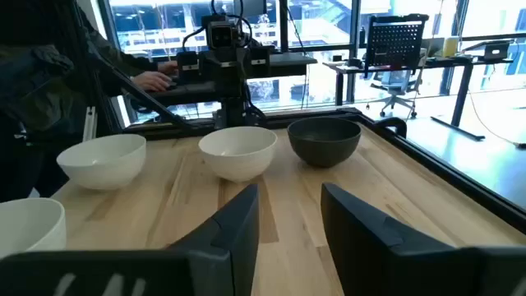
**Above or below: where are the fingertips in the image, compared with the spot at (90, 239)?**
Above.

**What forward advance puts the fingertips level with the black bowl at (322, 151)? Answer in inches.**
Around 14.7 inches.

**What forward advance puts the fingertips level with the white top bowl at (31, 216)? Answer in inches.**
Around 7.9 inches.

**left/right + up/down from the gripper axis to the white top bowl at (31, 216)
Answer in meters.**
0.325 meters left, then 0.152 meters down.

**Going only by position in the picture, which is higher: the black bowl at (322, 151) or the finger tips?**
The black bowl at (322, 151).

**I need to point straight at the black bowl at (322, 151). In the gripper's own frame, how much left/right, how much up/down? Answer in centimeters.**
9.1 centimeters right, then 12.7 centimeters down.

